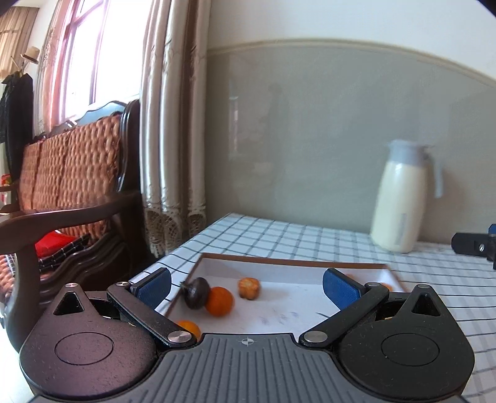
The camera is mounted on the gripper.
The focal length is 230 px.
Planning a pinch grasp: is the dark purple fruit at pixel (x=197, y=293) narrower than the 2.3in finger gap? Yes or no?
Yes.
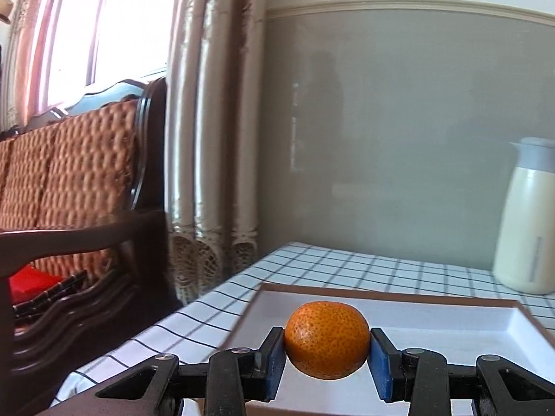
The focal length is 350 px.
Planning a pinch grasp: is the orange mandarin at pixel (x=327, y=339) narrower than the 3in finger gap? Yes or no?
Yes.
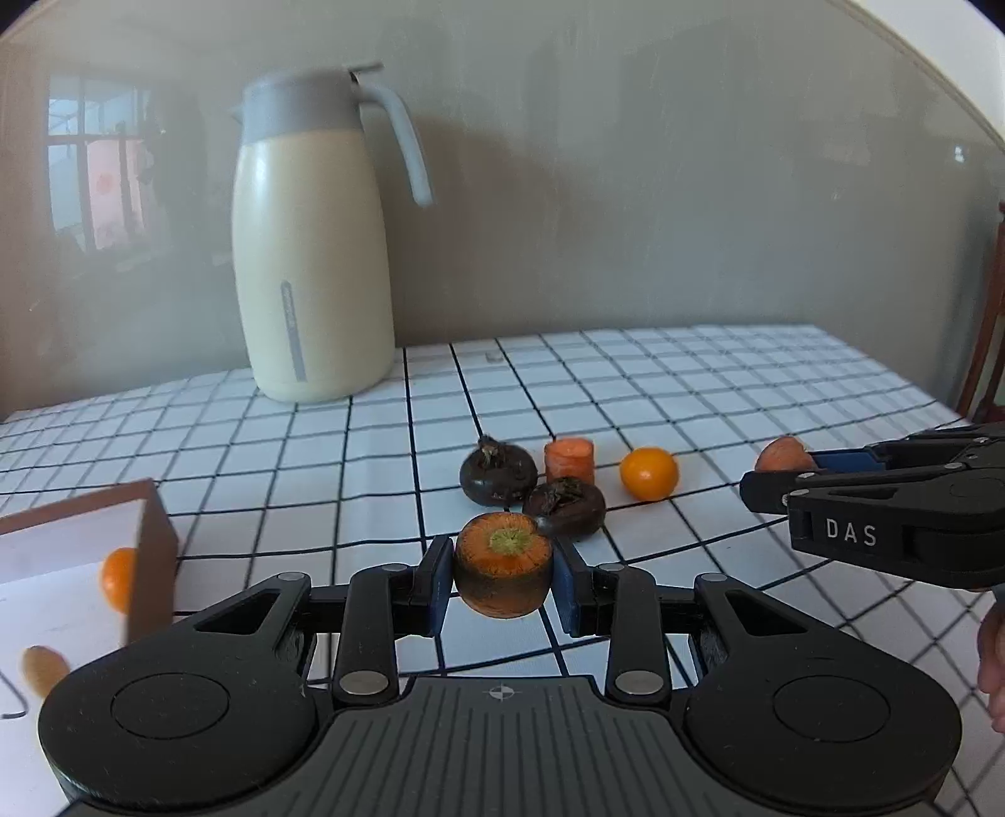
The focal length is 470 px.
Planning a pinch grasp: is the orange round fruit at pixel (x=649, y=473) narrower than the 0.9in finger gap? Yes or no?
No.
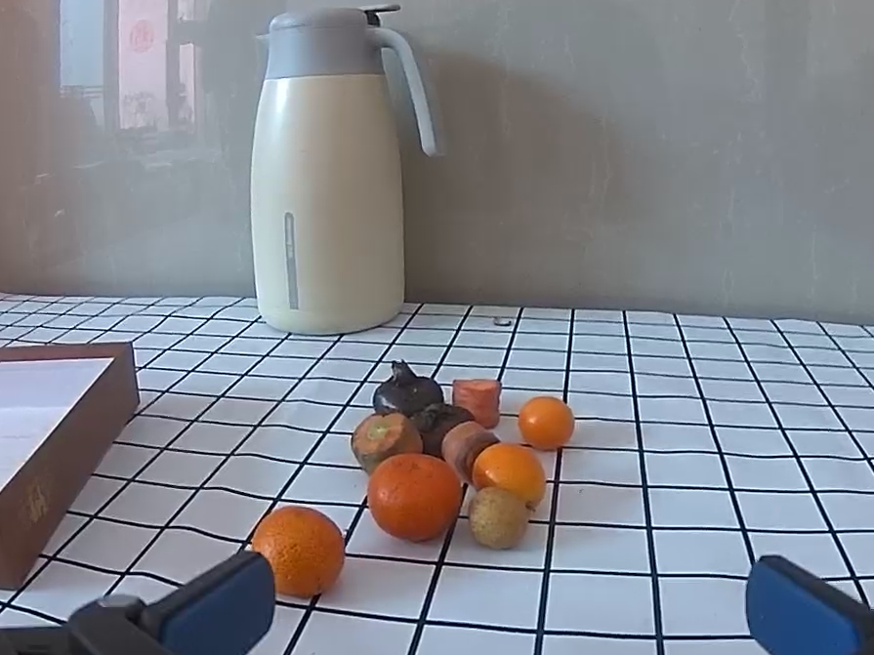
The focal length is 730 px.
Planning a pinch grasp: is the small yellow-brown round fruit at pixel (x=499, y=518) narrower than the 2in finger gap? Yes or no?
Yes.
